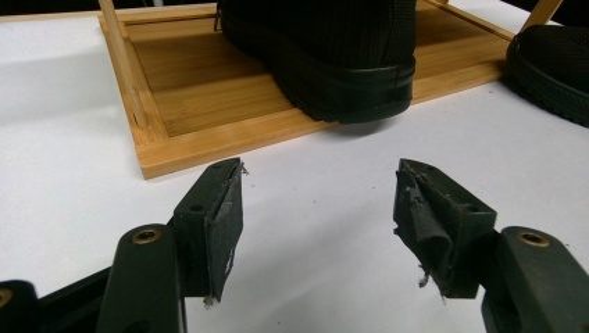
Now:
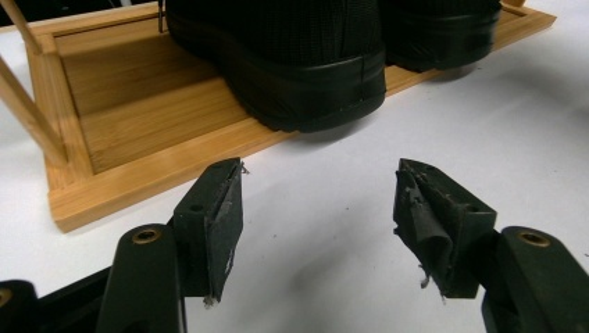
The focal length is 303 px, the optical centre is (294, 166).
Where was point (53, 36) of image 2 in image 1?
[125, 24]
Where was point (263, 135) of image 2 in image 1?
[307, 122]
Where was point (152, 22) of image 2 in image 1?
[207, 21]
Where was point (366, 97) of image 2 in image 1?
[396, 100]
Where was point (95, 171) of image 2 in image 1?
[169, 134]
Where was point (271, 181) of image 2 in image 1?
[312, 160]
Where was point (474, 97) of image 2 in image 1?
[484, 114]
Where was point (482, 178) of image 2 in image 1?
[487, 177]
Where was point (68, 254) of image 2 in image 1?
[150, 195]
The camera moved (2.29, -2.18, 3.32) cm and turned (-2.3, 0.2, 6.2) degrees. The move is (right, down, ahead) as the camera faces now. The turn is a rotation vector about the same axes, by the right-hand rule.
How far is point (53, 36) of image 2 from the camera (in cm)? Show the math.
In image 1: (125, 24)
Lens distortion: small
With the camera's turn undone = (125, 24) rotated by (2.3, -0.2, -6.2) degrees = (105, 28)
Shift in x = 105 - 53 = 52 px
Pixels from centre = 105 - 294 = -189 px
Depth = (focal length * move right - pixels from centre * move ahead) / shift = (303 * 2.29 - (-189) * 3.32) / 52 = (693.87 - (-627.48)) / 52 = 1321.35 / 52 = 25.4 cm
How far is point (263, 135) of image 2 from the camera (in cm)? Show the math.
In image 1: (307, 122)
Lens distortion: small
With the camera's turn undone = (307, 122) rotated by (2.3, -0.2, -6.2) degrees = (301, 108)
Shift in x = 301 - 263 = 38 px
Pixels from centre = 301 - 294 = 7 px
Depth = (focal length * move right - pixels from centre * move ahead) / shift = (303 * 2.29 - 7 * 3.32) / 38 = (693.87 - 23.24) / 38 = 670.63 / 38 = 17.6 cm
